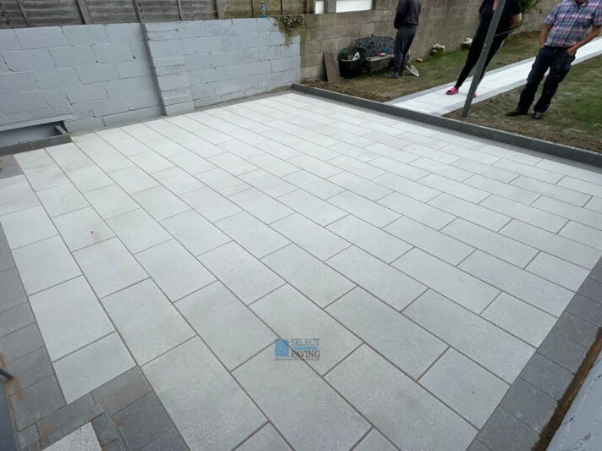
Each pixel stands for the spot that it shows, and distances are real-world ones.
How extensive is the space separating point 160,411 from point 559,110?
6.77 m

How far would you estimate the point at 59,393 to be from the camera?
5.56 feet

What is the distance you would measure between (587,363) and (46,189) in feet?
15.6

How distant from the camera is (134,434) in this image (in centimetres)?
154

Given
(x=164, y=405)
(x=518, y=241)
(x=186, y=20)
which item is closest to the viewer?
(x=164, y=405)

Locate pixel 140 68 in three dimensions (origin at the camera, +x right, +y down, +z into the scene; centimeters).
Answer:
(-255, -250, 521)

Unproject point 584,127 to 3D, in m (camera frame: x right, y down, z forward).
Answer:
(4.02, -1.39, 4.73)

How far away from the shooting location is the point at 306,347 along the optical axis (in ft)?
6.30

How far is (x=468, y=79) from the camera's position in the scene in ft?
24.4

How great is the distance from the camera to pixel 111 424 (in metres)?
1.52

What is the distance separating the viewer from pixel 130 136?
485 centimetres

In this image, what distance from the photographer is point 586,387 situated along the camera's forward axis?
162cm

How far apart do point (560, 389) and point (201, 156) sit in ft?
13.2

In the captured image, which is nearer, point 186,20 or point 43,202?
point 43,202

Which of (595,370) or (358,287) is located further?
(358,287)

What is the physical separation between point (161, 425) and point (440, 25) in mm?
11385

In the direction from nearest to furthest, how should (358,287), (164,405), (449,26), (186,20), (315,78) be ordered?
(164,405) < (358,287) < (186,20) < (315,78) < (449,26)

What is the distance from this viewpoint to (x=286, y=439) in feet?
4.98

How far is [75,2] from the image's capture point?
440 centimetres

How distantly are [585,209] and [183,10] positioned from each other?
6074mm

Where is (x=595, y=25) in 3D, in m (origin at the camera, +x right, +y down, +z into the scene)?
(3.68, -2.50, 4.17)

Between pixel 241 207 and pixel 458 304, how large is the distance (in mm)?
2024

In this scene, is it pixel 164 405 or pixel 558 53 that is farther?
pixel 558 53
